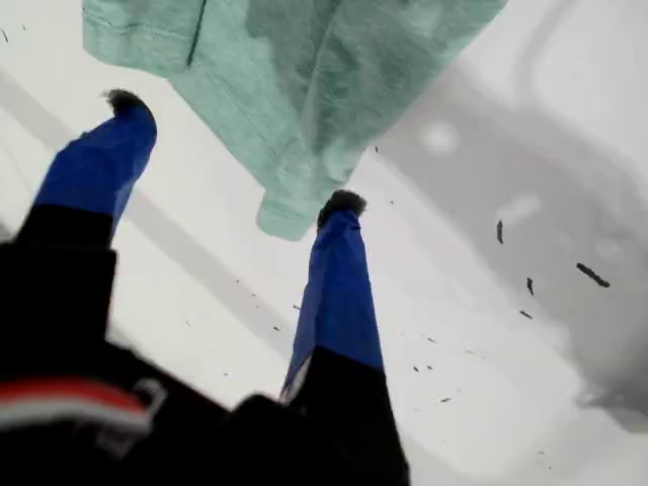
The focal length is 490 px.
### Quick sanity check: the spot at <491, 74> more than 0.1 m out from the camera? True or false?
true

### Quick sanity check: the spot at <587, 461> more than 0.2 m out from the camera? True or false?
true

### Quick sanity check: the spot at <604, 169> more than 0.11 m out from the camera? True or false?
true

### Quick sanity check: the spot at <213, 330> more than 0.7 m out from the camera? True or false?
false

### Quick sanity check: the spot at <438, 115> more than 0.097 m out from the camera? True or false?
true

